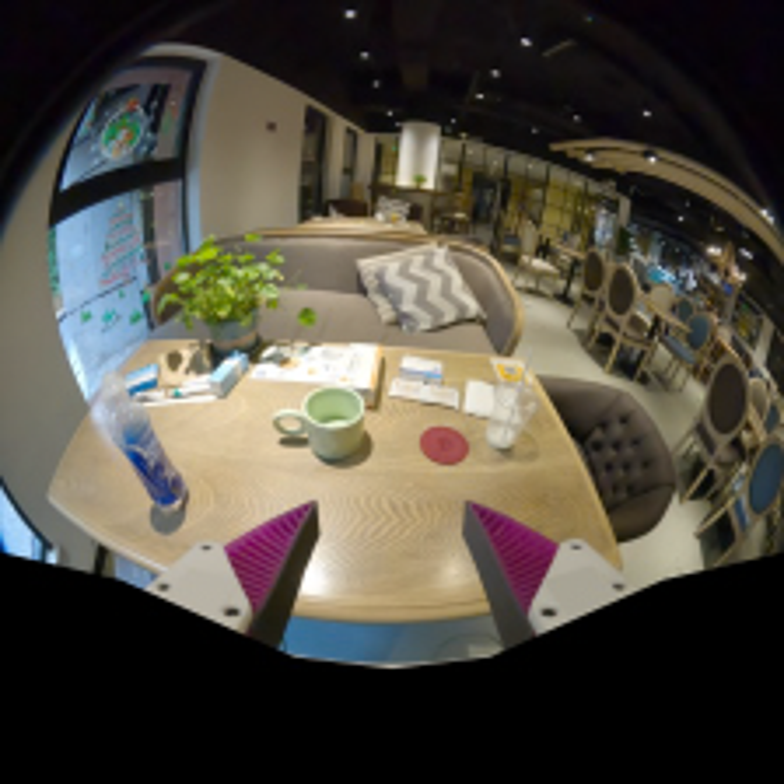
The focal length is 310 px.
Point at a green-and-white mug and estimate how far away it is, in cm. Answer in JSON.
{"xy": [327, 414], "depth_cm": 54.2}
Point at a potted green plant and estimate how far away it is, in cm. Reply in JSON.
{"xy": [222, 288], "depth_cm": 55.9}
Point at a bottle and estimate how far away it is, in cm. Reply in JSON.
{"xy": [166, 477], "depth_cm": 33.9}
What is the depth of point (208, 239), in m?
0.540
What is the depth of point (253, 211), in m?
2.138
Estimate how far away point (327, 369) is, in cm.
69.3
